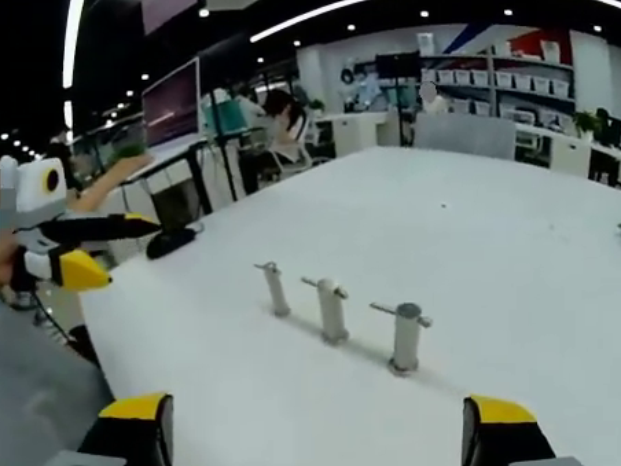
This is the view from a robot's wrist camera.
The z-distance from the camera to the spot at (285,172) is 252.5cm.
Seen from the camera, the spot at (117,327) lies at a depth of 32.6cm.
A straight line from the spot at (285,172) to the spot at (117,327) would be 229.6cm long.
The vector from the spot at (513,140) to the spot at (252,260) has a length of 101.1cm.
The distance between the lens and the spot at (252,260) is 44.0cm.
